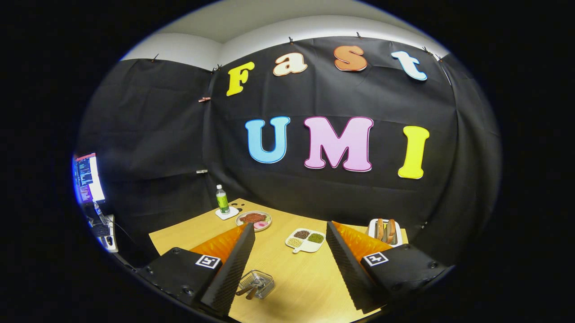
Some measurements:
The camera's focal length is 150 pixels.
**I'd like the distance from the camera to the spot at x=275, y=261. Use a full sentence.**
The distance between the lens and the spot at x=275, y=261 is 45.6 cm.

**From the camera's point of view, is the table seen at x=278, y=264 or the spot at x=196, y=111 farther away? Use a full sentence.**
Depth comparison of the spot at x=196, y=111 and the table seen at x=278, y=264: the farther is the spot at x=196, y=111.

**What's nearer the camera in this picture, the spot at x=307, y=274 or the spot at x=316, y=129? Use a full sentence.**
Of the spot at x=307, y=274 and the spot at x=316, y=129, the one in front from the camera's view is the spot at x=307, y=274.

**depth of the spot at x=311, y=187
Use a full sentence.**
The estimated depth of the spot at x=311, y=187 from the camera is 81.4 cm.

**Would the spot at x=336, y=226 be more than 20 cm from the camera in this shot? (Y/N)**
N

